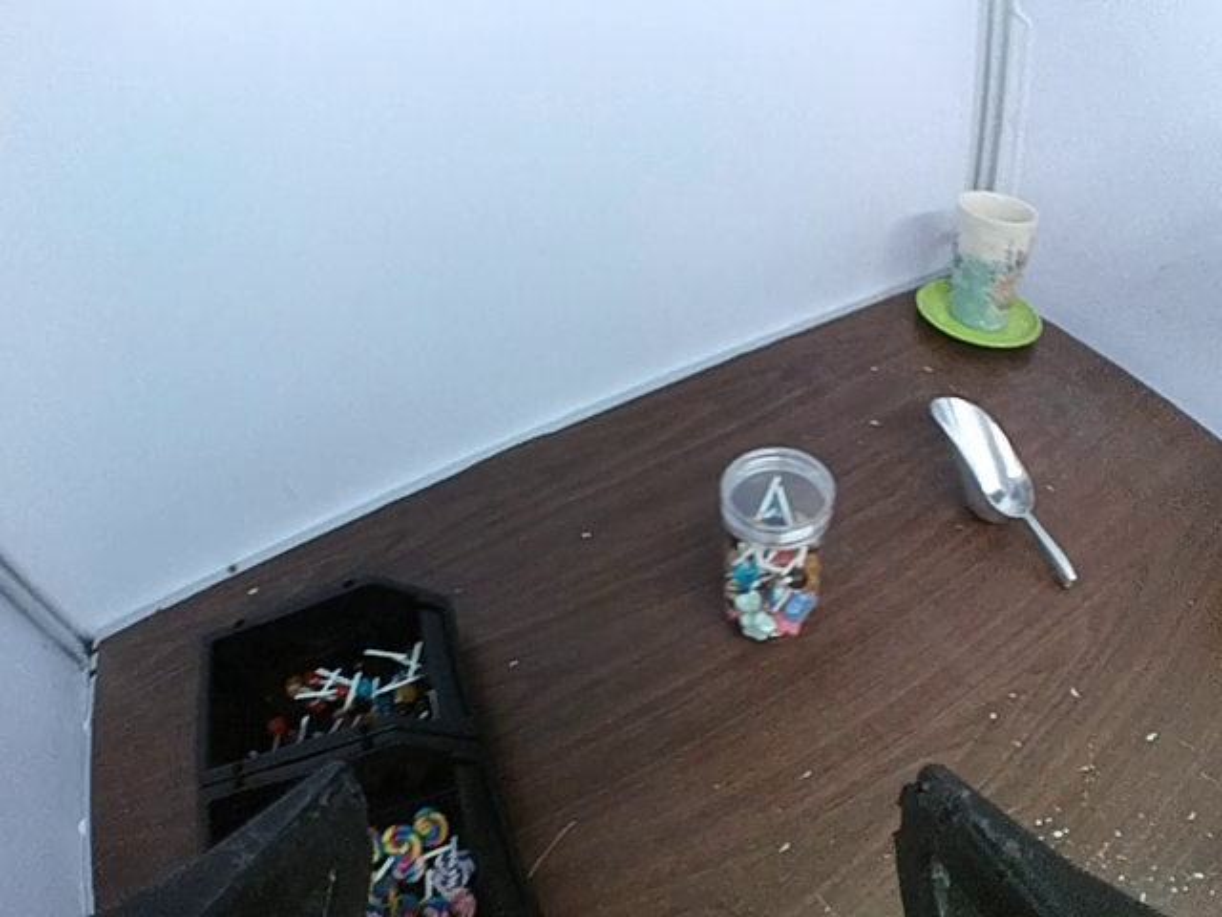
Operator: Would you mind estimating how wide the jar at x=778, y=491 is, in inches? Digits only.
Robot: 2.2
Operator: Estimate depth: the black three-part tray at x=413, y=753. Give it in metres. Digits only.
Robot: 0.326
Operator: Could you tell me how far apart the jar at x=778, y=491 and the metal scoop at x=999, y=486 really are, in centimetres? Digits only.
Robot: 22.3
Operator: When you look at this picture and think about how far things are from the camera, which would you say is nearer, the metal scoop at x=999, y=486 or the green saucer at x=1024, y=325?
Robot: metal scoop
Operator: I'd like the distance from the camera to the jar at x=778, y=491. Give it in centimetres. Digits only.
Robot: 36.9
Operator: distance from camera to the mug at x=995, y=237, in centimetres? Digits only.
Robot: 55.1
